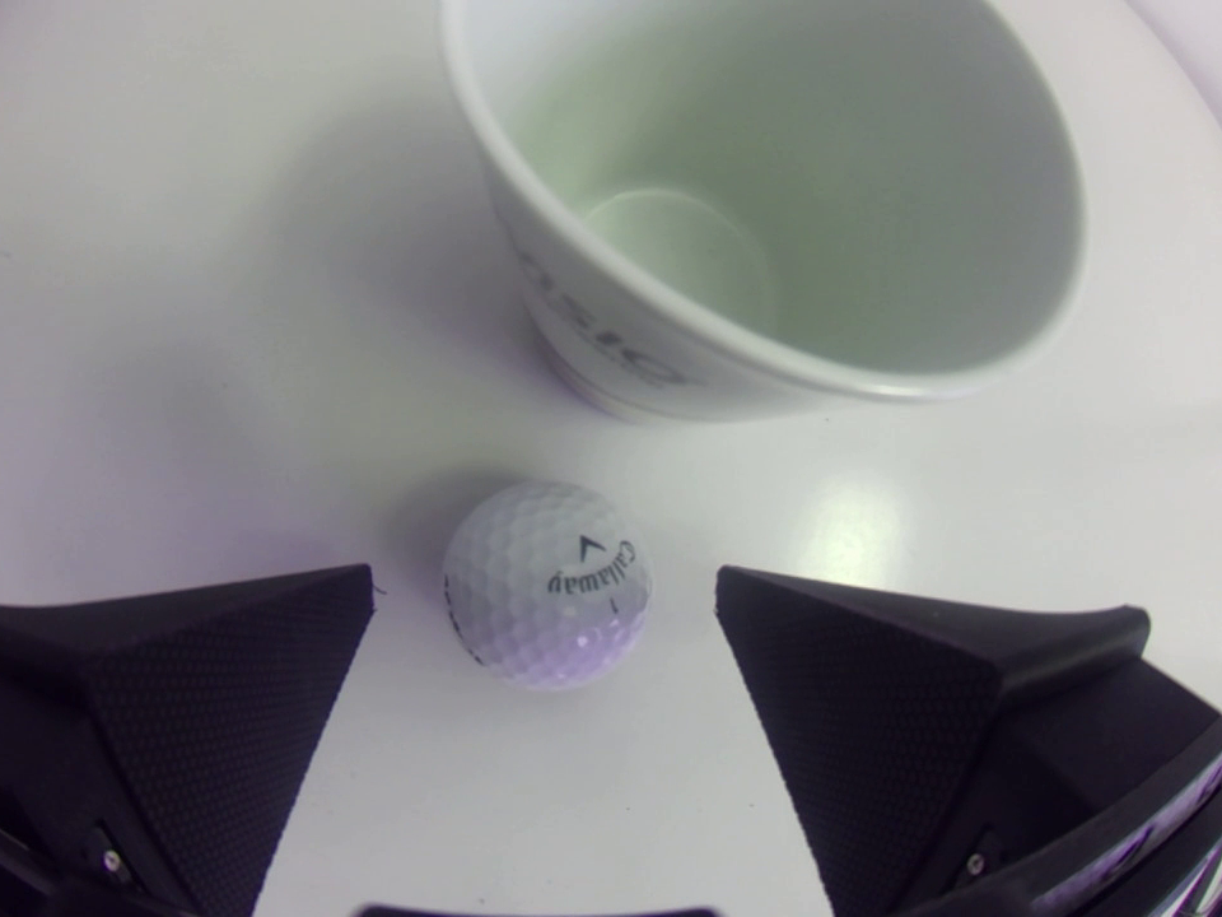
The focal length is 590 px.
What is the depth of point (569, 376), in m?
0.13
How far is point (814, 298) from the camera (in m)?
0.12
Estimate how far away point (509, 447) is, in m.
0.14
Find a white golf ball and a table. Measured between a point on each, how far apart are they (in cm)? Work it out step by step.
White golf ball: at (540, 569), depth ≈ 9.7 cm
Table: at (77, 319), depth ≈ 14.2 cm
Gap in the image plane ≈ 16.6 cm
Depth gap = 14.2 - 9.7 = 4.5 cm
Total distance = sqrt(gap in the image plane^2 + depth gap^2) = sqrt(16.6^2 + 4.5^2) = 17.2 cm
